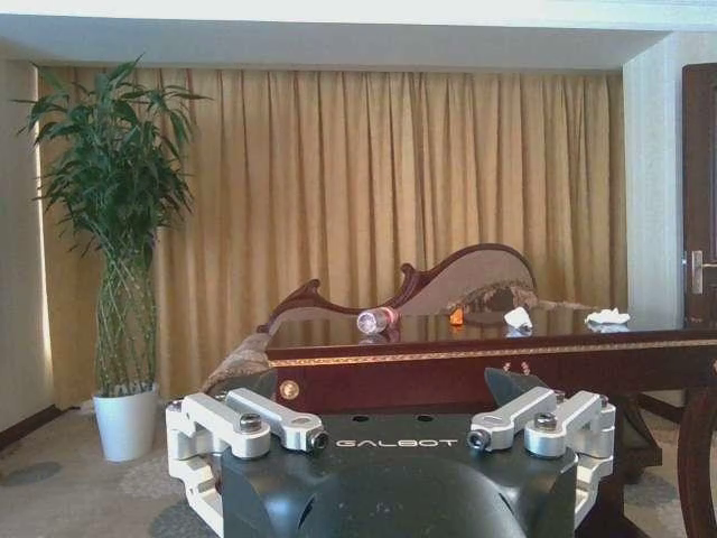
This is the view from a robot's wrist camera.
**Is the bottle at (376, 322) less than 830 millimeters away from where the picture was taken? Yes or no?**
No.

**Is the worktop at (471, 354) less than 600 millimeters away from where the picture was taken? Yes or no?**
No.

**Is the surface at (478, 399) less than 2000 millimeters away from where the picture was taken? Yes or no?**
Yes.

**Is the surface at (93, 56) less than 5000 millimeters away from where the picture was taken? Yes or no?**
Yes.

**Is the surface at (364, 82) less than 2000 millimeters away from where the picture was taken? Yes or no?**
No.

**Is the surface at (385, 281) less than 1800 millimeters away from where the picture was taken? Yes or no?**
No.

